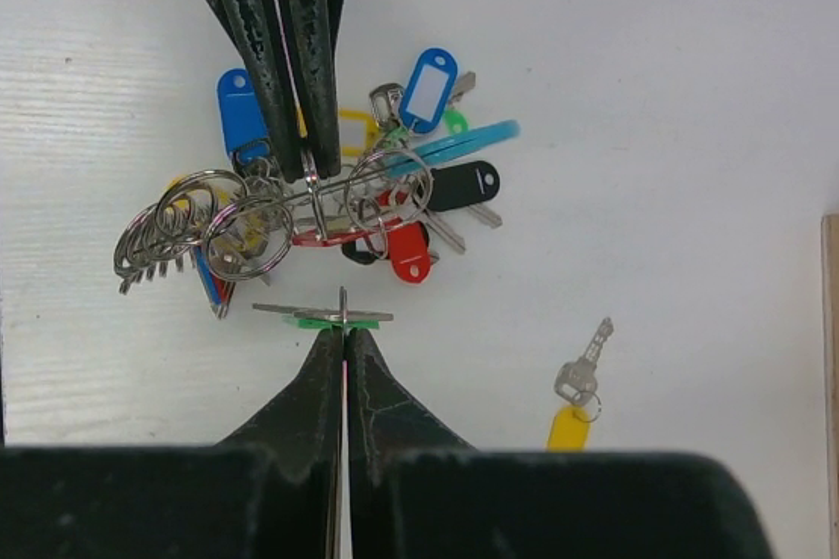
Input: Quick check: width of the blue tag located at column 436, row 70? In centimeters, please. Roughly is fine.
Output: 2
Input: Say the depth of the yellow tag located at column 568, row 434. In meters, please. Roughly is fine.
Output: 0.33
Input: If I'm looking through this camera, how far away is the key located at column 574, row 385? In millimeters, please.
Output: 331
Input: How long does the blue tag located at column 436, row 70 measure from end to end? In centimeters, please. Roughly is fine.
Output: 4
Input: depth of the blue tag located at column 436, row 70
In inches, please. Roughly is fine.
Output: 12
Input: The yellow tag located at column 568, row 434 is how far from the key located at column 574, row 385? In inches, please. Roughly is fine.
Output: 1
